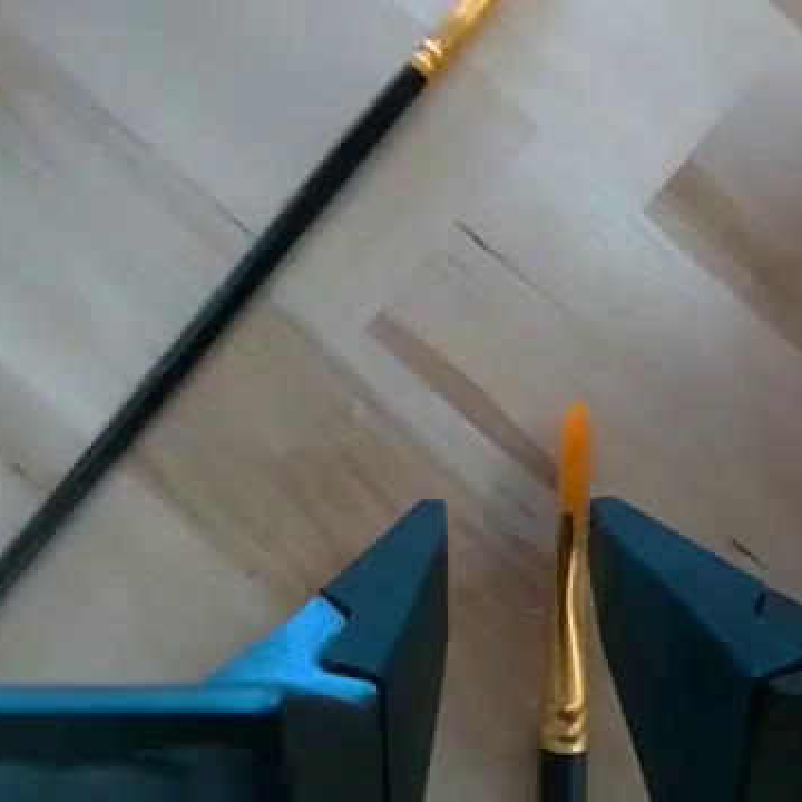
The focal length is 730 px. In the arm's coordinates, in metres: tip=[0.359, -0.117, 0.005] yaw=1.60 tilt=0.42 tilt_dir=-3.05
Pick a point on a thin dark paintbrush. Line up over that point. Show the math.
Thin dark paintbrush: pixel (257, 266)
Going straight down, the gripper lands at: (530, 520)
Error right in the image ≈ -0.045 m
Error up in the image ≈ 0.042 m
Image right, in the arm's axes = (cos(yaw), sin(yaw)) = (cos(1.60), sin(1.60)) = (-0.029, 1.000)
Image up, in the arm's axes = (-sin(yaw), cos(yaw)) = (-1.000, -0.029)
Move = error right × image right + error up × image up = -0.045 × (-0.029, 1.000) + 0.042 × (-1.000, -0.029) = (-0.041, -0.046) m
Target = tip + move = (0.359, -0.117) + (-0.041, -0.046) = (0.318, -0.163) m
Distance to move = √((-0.041)² + (-0.046)²) = 0.062 m
Already lined up (within 0.02 m)? 0.062 ≥ 0.02, so no
